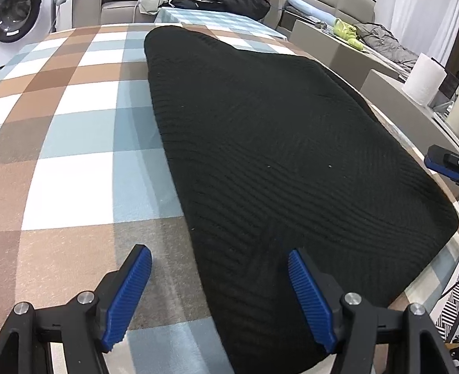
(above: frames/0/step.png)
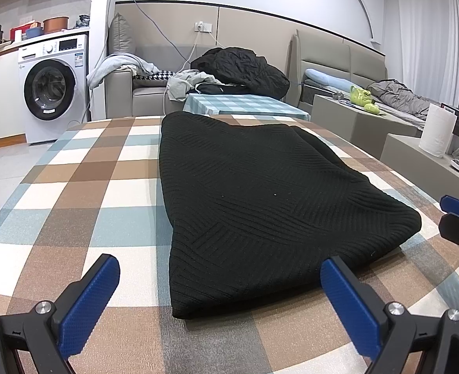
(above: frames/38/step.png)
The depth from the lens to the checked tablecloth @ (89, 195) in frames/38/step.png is 276 mm.
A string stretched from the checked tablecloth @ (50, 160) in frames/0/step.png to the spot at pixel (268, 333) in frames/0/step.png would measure 198 mm.
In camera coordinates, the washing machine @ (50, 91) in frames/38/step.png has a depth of 1668 mm.
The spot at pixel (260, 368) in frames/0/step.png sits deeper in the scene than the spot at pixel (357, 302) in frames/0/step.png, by 25 mm.
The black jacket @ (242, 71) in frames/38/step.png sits 1910 mm from the camera.
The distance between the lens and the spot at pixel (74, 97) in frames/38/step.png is 1735 mm.
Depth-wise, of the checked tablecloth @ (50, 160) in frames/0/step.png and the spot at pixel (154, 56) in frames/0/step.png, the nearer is the checked tablecloth @ (50, 160) in frames/0/step.png.
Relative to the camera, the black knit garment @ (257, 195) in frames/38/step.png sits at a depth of 286 mm.
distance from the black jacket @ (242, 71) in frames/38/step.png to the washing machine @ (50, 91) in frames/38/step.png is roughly 1816 mm
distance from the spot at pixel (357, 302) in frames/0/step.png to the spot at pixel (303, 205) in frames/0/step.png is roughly 79 mm
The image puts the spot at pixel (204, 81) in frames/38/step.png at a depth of 1692 mm.
